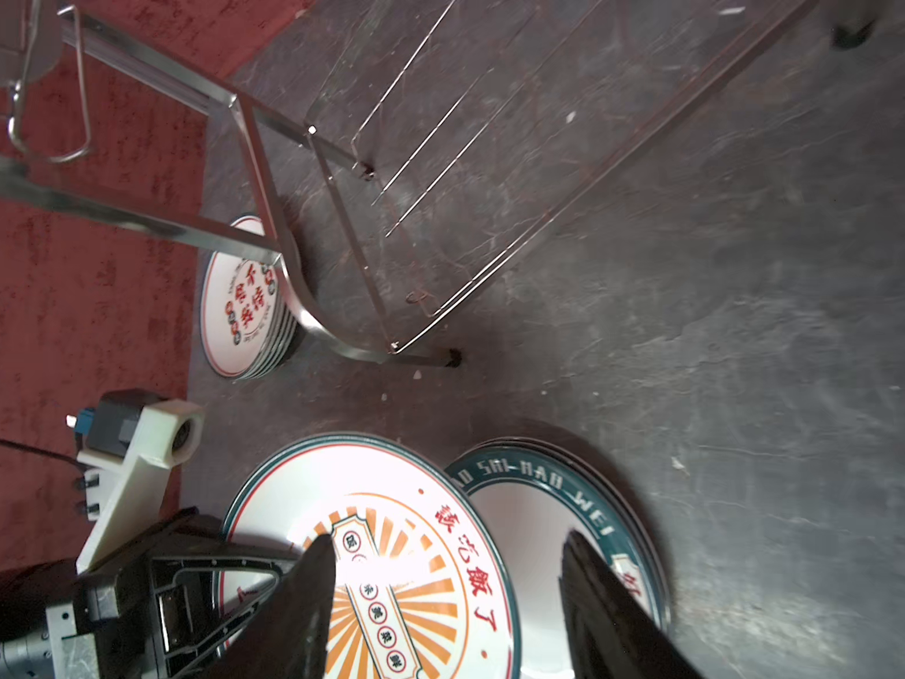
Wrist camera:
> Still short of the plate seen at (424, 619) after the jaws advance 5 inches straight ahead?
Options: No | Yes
No
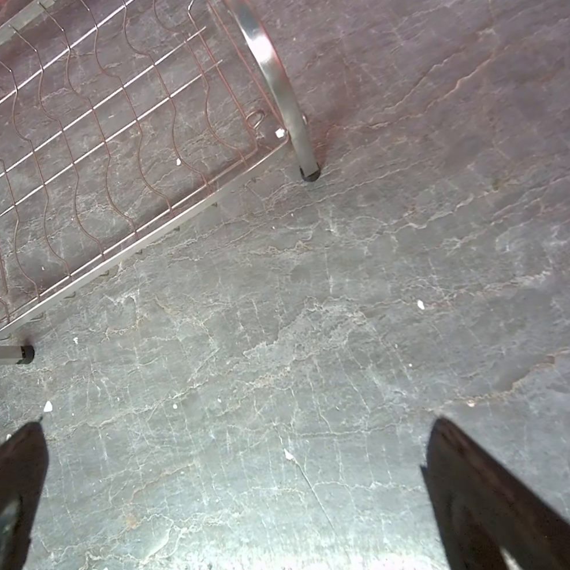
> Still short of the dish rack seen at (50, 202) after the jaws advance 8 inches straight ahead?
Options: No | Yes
Yes
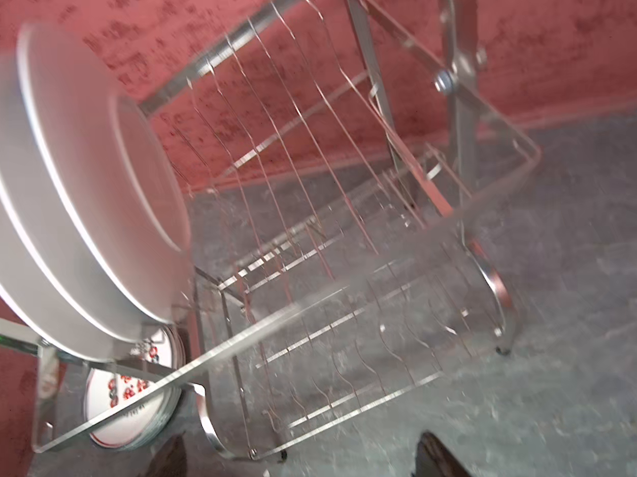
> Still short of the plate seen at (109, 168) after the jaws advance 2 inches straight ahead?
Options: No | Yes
Yes
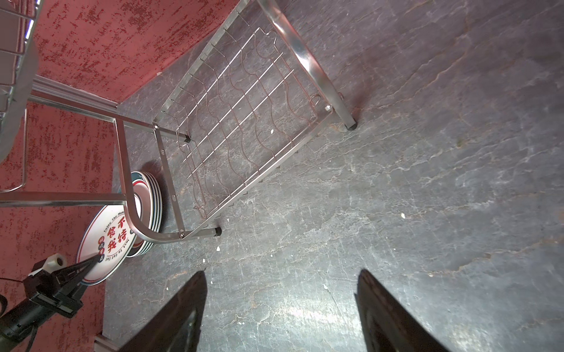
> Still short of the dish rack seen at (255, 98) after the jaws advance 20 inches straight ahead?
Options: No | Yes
No
